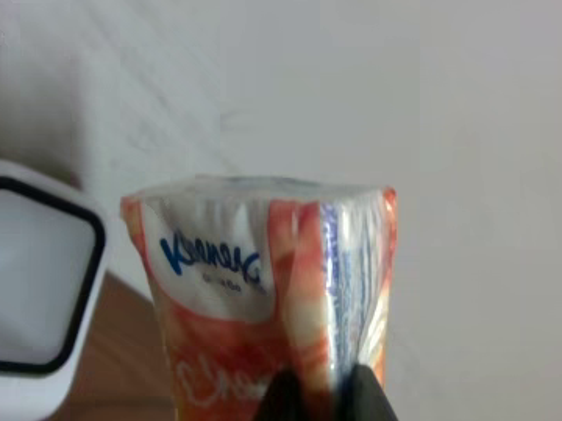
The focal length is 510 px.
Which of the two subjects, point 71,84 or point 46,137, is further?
point 46,137

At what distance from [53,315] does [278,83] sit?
0.521ft

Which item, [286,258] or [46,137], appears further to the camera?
[46,137]

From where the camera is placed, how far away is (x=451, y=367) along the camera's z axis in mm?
474

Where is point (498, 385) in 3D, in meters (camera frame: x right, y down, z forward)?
(0.225, 0.181, 0.500)

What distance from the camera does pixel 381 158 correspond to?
11.10 inches

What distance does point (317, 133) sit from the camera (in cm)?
27.2

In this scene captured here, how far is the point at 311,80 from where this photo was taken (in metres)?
0.25

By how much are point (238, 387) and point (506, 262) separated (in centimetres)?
29.7

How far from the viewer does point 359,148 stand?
0.28 m

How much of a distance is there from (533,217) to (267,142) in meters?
0.18

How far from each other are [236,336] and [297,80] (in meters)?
0.18

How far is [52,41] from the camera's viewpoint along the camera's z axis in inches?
9.56

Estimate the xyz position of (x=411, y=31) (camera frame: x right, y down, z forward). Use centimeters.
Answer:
(6.0, -8.2, 23.0)

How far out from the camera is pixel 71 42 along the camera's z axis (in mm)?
243

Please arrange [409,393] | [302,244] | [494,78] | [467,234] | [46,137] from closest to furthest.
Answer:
[302,244] < [494,78] < [46,137] < [467,234] < [409,393]

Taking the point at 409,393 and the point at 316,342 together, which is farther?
the point at 409,393

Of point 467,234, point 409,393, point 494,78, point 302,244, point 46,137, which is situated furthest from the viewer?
point 409,393

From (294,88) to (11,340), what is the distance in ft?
0.58

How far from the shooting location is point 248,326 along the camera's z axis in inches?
3.64

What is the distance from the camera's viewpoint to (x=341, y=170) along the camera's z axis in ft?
0.95

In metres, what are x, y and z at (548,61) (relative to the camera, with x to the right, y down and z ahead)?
(0.129, -0.072, 0.237)

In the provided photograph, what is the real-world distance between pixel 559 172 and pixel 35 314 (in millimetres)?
292
